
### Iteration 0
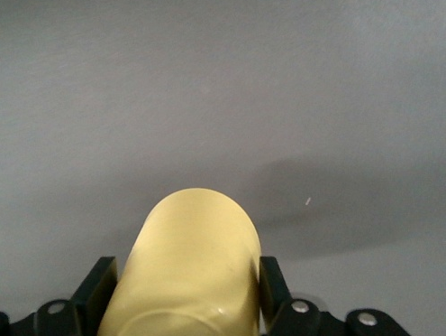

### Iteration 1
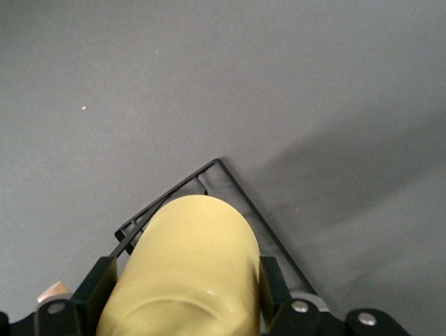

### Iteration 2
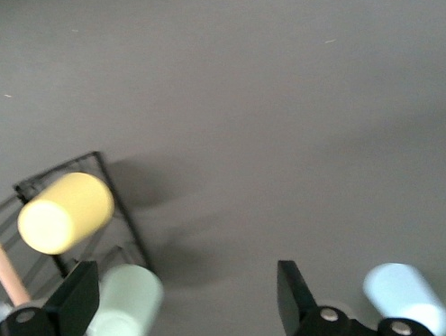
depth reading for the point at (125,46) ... 43.9 centimetres
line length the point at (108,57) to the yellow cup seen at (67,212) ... 21.3 centimetres
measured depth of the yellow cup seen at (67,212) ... 34.2 centimetres
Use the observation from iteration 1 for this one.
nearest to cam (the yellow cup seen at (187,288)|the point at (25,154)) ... the yellow cup seen at (187,288)
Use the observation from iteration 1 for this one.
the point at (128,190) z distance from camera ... 34.3 centimetres
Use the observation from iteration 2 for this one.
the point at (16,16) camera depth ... 42.3 centimetres
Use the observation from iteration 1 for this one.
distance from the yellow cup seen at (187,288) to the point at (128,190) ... 23.8 centimetres
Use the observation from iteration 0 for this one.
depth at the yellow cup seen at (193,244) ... 14.3 centimetres
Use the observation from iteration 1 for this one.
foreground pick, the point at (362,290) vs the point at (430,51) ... the point at (430,51)
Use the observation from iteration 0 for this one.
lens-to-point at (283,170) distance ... 27.1 centimetres
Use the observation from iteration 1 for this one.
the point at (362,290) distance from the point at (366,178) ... 10.8 centimetres
